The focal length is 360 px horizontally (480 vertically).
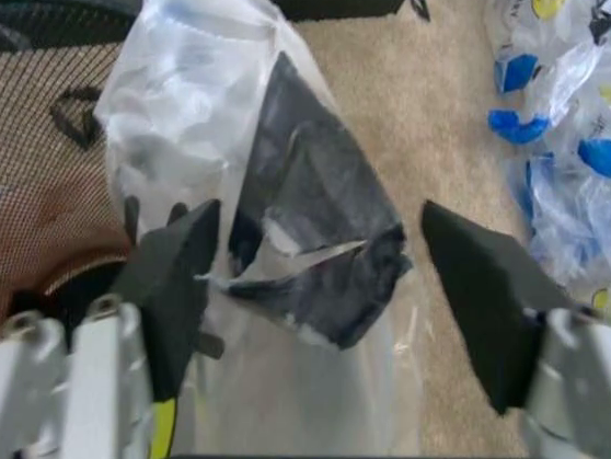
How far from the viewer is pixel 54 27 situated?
0.384 metres

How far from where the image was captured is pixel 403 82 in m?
0.631

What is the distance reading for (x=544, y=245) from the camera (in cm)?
60.3

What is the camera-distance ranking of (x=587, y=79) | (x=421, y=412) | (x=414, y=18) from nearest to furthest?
1. (x=421, y=412)
2. (x=587, y=79)
3. (x=414, y=18)

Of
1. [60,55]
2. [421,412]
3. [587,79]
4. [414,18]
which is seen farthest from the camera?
[414,18]

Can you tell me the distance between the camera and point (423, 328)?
49.6 centimetres

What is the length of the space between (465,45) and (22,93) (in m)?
0.756

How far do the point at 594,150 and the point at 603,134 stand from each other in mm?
22

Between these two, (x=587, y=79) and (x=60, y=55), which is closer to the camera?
(x=60, y=55)

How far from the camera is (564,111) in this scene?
544 mm

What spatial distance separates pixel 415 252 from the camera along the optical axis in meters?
0.537

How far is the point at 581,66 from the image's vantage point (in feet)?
1.760

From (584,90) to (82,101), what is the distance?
718 mm

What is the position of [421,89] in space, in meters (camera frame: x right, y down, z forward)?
(0.209, -0.190, 0.644)

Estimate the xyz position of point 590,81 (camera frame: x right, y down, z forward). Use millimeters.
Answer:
(440, -171, 558)

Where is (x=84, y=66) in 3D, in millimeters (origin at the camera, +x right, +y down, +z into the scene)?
(-266, -148, 413)

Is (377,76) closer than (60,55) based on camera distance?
No

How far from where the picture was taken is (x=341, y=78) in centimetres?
57.7

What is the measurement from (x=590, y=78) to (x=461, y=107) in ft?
0.611

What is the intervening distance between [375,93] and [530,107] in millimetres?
250

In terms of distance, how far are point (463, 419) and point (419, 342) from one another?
102mm

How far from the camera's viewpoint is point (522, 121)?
59.4 cm

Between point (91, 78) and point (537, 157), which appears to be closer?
point (91, 78)
